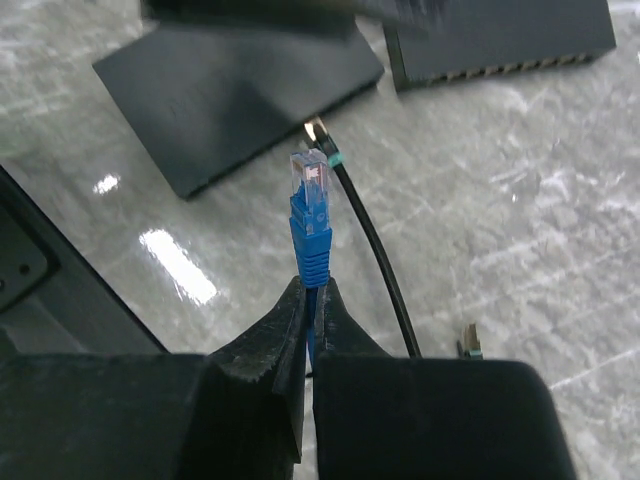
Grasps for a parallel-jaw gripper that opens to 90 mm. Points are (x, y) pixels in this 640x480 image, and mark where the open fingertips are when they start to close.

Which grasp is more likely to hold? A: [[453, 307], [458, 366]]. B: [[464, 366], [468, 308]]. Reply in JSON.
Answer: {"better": "B", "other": "slips"}

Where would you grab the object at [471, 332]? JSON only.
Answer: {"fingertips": [[447, 335], [491, 341]]}

